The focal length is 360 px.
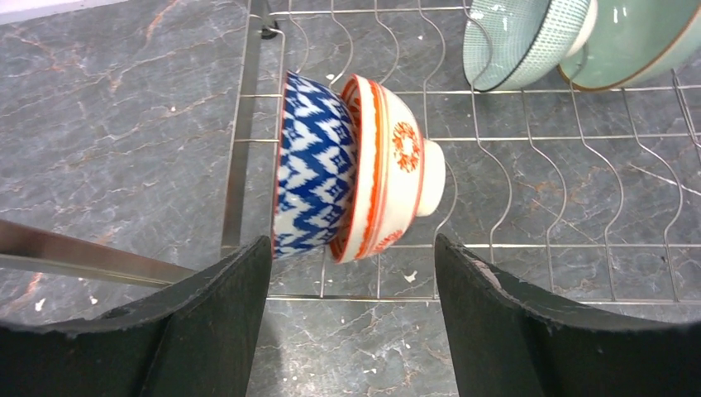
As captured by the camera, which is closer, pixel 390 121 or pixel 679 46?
pixel 390 121

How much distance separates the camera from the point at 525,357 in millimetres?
70

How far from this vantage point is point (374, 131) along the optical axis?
17.2 centimetres

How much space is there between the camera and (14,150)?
349 millimetres

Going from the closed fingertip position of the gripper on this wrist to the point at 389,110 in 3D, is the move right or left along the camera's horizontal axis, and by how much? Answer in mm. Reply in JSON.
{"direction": "right", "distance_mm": 19}

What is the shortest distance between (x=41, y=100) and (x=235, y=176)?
0.762 feet

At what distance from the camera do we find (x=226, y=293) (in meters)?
0.10

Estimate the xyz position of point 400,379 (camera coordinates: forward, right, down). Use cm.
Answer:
(26.6, 3.3, 13.4)

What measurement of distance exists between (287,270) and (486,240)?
16.5cm

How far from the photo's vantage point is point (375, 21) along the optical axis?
0.36 m

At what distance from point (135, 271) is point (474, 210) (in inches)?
9.61

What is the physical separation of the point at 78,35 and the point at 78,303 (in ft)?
0.95

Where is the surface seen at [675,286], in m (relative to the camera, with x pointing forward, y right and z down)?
(0.270, 0.244, 0.066)

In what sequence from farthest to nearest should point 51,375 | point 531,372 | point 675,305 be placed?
1. point 675,305
2. point 531,372
3. point 51,375

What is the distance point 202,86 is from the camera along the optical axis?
0.35 meters

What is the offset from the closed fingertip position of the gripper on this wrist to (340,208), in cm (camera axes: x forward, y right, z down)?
(3.5, -0.6, -1.4)

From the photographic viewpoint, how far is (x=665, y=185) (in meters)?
0.29

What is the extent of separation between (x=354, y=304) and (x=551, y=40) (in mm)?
230

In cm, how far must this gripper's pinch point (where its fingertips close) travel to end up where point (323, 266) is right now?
15.0

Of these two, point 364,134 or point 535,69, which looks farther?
point 535,69

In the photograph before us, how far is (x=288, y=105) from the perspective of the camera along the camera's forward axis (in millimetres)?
175

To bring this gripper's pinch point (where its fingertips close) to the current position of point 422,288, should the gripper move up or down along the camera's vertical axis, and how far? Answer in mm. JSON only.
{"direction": "down", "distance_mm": 52}

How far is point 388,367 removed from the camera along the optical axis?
269mm

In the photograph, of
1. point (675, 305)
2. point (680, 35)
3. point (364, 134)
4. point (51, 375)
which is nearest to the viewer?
point (51, 375)

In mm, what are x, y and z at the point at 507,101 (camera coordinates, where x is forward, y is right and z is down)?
(326, 139, -90)

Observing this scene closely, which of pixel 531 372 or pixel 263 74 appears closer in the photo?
pixel 531 372

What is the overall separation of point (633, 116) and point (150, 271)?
1.270 feet
